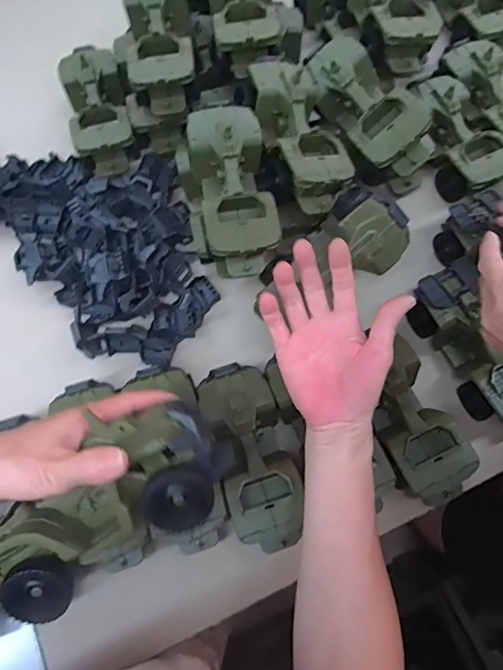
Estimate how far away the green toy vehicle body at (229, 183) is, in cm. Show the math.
Edges: (211, 108), (246, 277)
Real size ~ 19.2 cm
Size in the image = sqrt((246 - 211)**2 + (277 - 108)**2) = 173 px
Focal length ~ 480 px
Depth = focal length * real size / size in the image = 480 * 19.2 / 173 = 53.3 cm
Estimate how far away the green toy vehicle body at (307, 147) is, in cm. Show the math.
Edges: (256, 63), (329, 211)
Real size ~ 19.1 cm
Size in the image = sqrt((329 - 256)**2 + (211 - 63)**2) = 165 px
Depth = focal length * real size / size in the image = 480 * 19.1 / 165 = 55.6 cm
